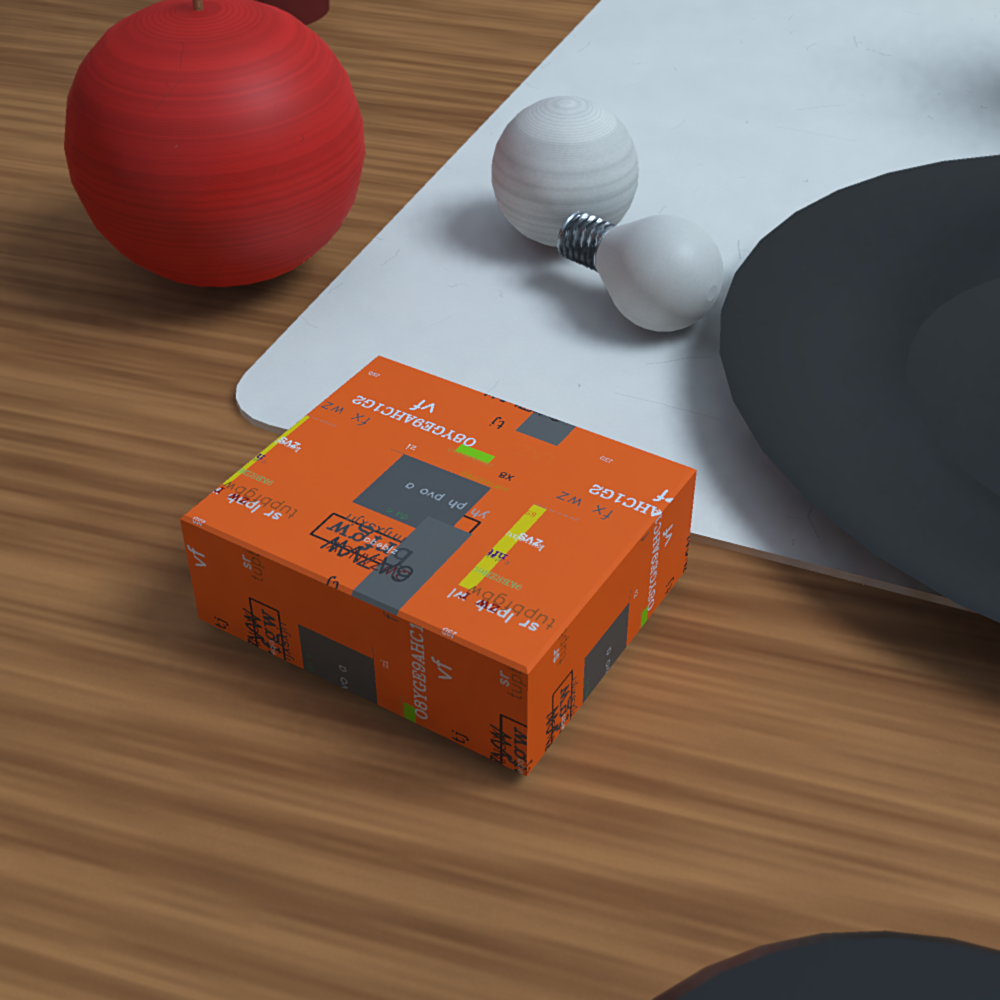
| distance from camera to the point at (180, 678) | 29.7 cm |
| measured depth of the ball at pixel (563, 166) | 39.8 cm |
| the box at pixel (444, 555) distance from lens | 27.9 cm |
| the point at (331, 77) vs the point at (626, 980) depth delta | 13.7 cm |
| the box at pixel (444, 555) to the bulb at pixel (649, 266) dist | 12.7 cm |
